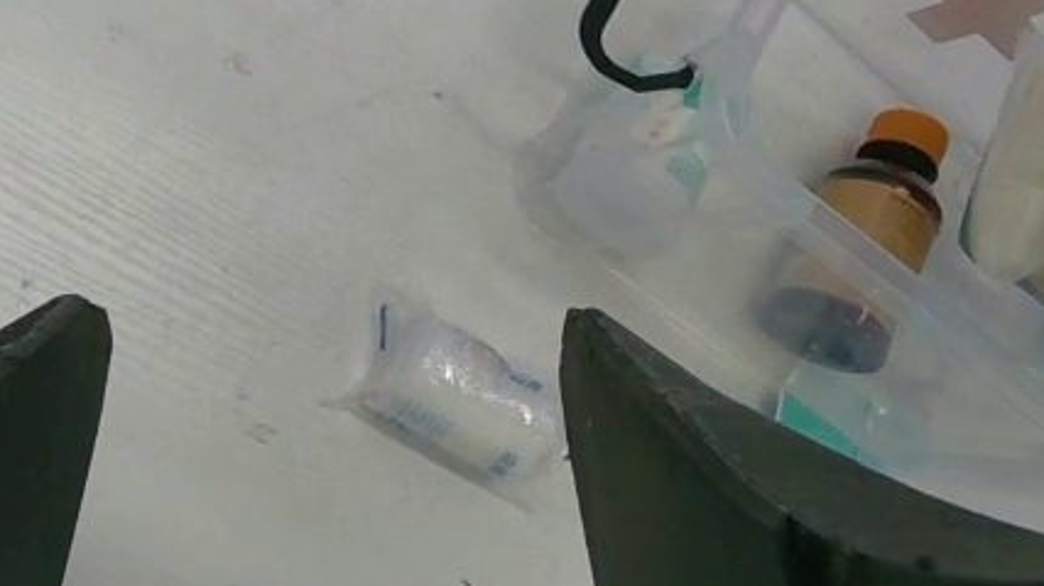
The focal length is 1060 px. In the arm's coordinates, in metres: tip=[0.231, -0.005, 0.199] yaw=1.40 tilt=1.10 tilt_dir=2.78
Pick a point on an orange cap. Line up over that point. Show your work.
Orange cap: pixel (907, 128)
Spot straight below the gripper: (140, 361)
Offset right in the picture: about 0.282 m
Offset up in the picture: about 0.091 m
Picture right, in the arm's axes = (cos(yaw), sin(yaw)) = (cos(1.40), sin(1.40)) = (0.170, 0.985)
Picture up, in the arm's axes = (-sin(yaw), cos(yaw)) = (-0.985, 0.170)
Move = offset right * picture right + offset up * picture up = 0.282 * (0.170, 0.985) + 0.091 * (-0.985, 0.170) = (-0.042, 0.293) m
Target = tip + move = (0.231, -0.005) + (-0.042, 0.293) = (0.189, 0.288) m
Length of the move = sqrt((-0.042)^2 + 0.293^2) = 0.296 m
Lined up already (within 0.02 m)? 0.296 >= 0.02, so no
